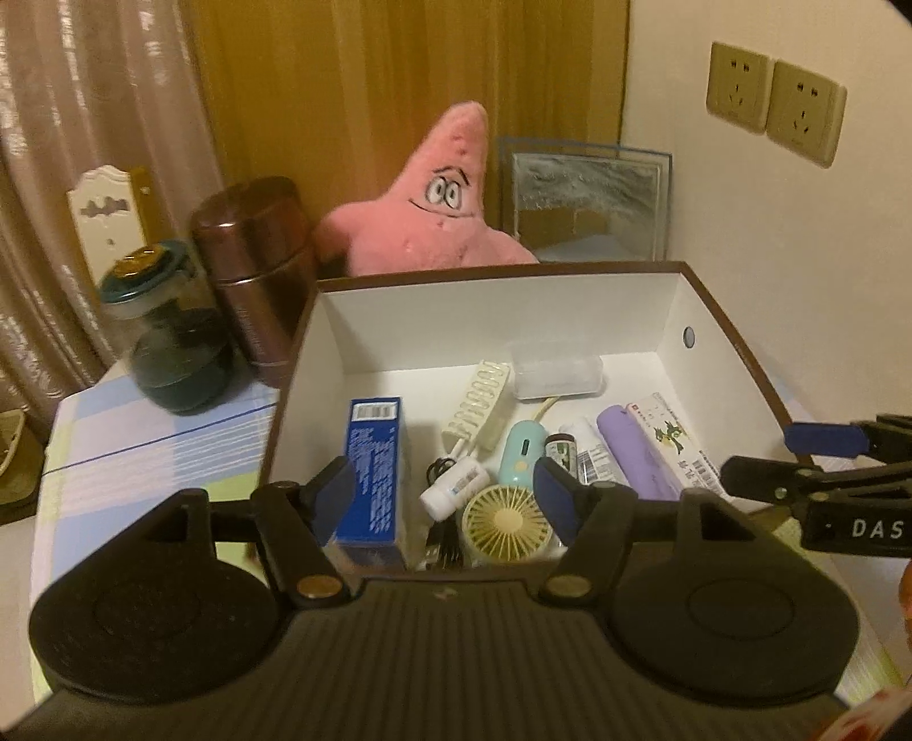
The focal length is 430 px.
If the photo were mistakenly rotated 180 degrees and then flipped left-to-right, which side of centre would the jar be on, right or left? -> Left.
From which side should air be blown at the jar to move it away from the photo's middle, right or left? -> Right.
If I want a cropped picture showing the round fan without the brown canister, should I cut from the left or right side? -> Left.
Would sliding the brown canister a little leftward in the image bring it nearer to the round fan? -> No.
